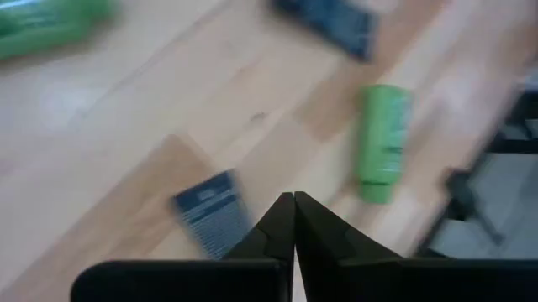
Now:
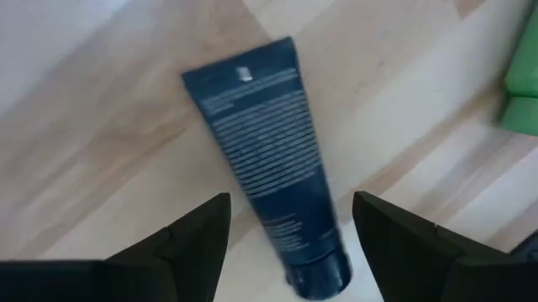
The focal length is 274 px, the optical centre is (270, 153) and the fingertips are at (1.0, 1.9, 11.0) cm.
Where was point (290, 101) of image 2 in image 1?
[231, 207]
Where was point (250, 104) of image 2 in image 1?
[213, 210]
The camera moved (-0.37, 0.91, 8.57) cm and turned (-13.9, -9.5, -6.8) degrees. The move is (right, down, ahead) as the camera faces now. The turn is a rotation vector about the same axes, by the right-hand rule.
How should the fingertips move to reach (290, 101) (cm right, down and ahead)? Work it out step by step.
Match in image 1: (231, 207)
Lens distortion: small
With the camera's turn undone = (231, 207) rotated by (13.9, 9.5, 6.8) degrees = (275, 137)
Disparity in y = 137 - 101 = 36 px
Pixels from centre = 137 - 153 = -16 px
Depth = (focal length * move down - pixels from centre * move ahead) / disparity = (274 * 0.91 - (-16) * 8.57) / 36 = (249.34 - (-137.12)) / 36 = 386.46 / 36 = 10.7 cm
Right of the camera = (x - centre x) * depth / focal length = (290 - 270) * 10.7 / 274 = 0.8 cm
Down from the camera = (y - centre y) * depth / focal length = (101 - 153) * 10.7 / 274 = -2.0 cm
Offset = (right, down, depth) - fingertips = (0.8, -2.0, 10.7) - (1.0, 1.9, 11.0) = (-0.2, -3.9, -0.3) cm
Between the fingers? no
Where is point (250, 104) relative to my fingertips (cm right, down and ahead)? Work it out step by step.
Match in image 1: (213, 210)
Lens distortion: small
With the camera's turn undone = (213, 210) rotated by (13.9, 9.5, 6.8) degrees = (258, 138)
Disparity in y = 138 - 104 = 34 px
Pixels from centre = 138 - 153 = -15 px
Depth = (focal length * move down - pixels from centre * move ahead) / disparity = (274 * 0.91 - (-15) * 8.57) / 34 = (249.34 - (-128.55)) / 34 = 377.89 / 34 = 11.1 cm
Right of the camera = (x - centre x) * depth / focal length = (250 - 270) * 11.1 / 274 = -0.8 cm
Down from the camera = (y - centre y) * depth / focal length = (104 - 153) * 11.1 / 274 = -2.0 cm
Offset = (right, down, depth) - fingertips = (-0.8, -2.0, 11.1) - (1.0, 1.9, 11.0) = (-1.8, -3.9, 0.1) cm
Between the fingers? no
